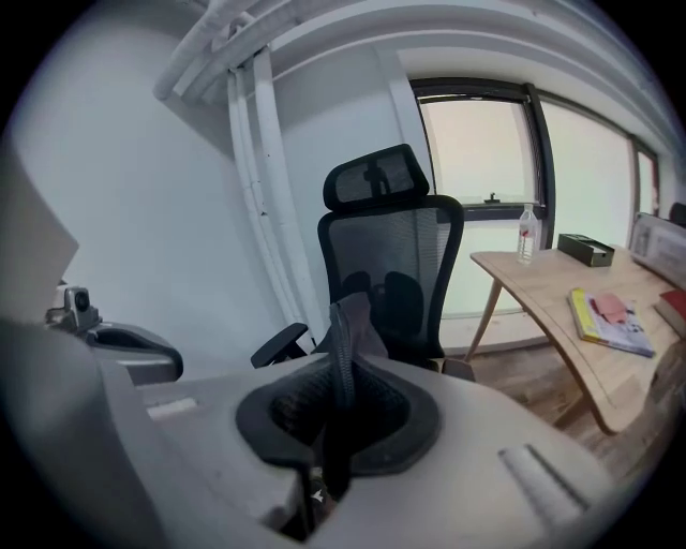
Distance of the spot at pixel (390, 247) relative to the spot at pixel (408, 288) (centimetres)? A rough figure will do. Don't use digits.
Fifteen centimetres.
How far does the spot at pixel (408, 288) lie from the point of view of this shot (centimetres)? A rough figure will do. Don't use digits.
Fifty-one centimetres.
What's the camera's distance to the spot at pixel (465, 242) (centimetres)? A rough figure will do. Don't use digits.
Ninety-three centimetres.
